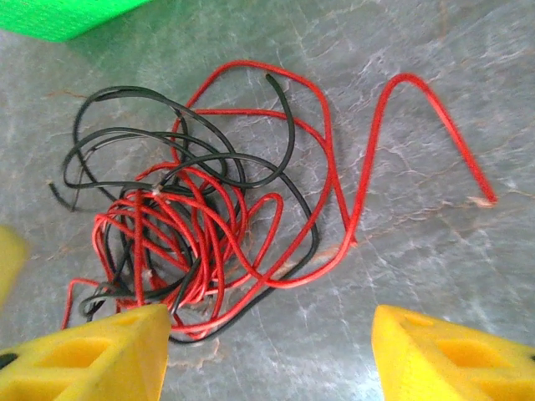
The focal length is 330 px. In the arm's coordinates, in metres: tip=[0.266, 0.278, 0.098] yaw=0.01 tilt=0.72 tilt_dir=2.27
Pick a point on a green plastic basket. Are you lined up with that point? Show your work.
Green plastic basket: at (51, 20)
Going straight down, the gripper lands at: (350, 278)
Gap right in the picture ≈ -0.199 m
Gap up in the picture ≈ 0.174 m
Picture right, in the arm's axes = (cos(yaw), sin(yaw)) = (cos(0.01), sin(0.01)) = (1.000, 0.010)
Picture up, in the arm's axes = (-sin(yaw), cos(yaw)) = (-0.010, 1.000)
Move = gap right × picture right + gap up × picture up = -0.199 × (1.000, 0.010) + 0.174 × (-0.010, 1.000) = (-0.201, 0.172) m
New position = tip + move = (0.266, 0.278) + (-0.201, 0.172) = (0.065, 0.450) m
Length of the move = √((-0.201)² + 0.172²) = 0.265 m
Lined up (within 0.02 m)? 0.265 ≥ 0.02, so no
